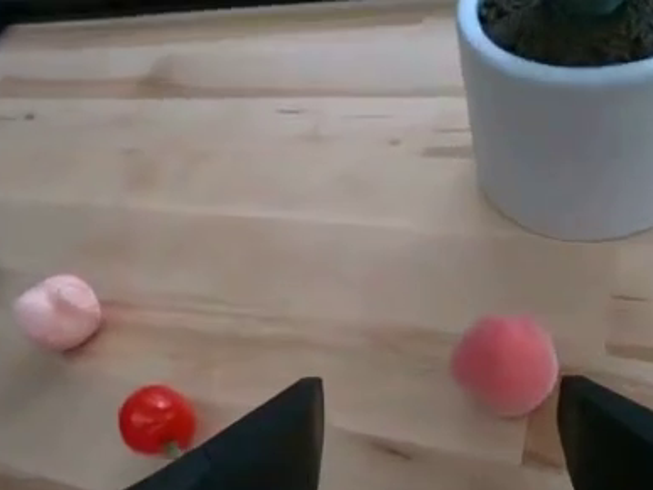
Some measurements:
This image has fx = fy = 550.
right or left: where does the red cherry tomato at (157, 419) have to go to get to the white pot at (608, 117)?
right

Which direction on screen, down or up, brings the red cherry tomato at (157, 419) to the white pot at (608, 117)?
up

